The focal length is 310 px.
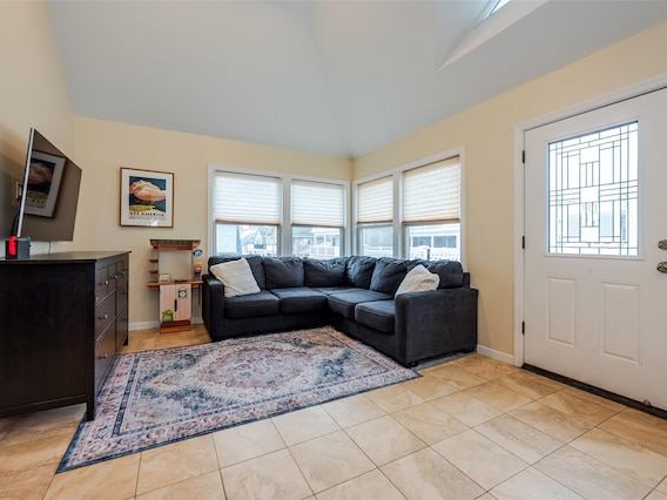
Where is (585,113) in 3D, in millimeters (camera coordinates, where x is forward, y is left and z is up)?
(2316, -1865, 1013)

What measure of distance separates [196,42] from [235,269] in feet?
7.98

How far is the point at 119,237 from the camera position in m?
3.61

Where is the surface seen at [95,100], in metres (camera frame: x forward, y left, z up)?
(3.37, 2.61, 1.64)

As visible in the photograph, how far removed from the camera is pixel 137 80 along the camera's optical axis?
10.9 feet

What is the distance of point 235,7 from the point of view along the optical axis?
303 cm

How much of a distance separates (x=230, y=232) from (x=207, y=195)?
0.58 m

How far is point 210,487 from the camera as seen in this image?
1329 mm

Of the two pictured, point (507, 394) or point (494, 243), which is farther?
point (494, 243)

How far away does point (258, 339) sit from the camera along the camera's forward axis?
3.30 m

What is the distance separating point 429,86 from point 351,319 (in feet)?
8.29

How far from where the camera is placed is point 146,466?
145cm

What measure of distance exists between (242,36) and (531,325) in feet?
13.0

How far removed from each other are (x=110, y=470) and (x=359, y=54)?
3863mm

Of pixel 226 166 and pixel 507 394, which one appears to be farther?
pixel 226 166

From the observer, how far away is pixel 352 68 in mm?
3506

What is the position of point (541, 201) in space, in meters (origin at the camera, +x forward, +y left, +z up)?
(2.58, -1.72, 0.40)

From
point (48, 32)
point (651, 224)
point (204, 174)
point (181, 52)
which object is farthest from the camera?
point (204, 174)

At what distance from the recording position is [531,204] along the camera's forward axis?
2654 millimetres

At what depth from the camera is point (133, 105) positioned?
3.49 metres

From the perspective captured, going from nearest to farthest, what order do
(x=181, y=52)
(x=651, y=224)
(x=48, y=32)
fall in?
(x=651, y=224), (x=48, y=32), (x=181, y=52)

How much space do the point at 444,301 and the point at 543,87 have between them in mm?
1941

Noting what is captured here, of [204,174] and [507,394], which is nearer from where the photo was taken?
[507,394]
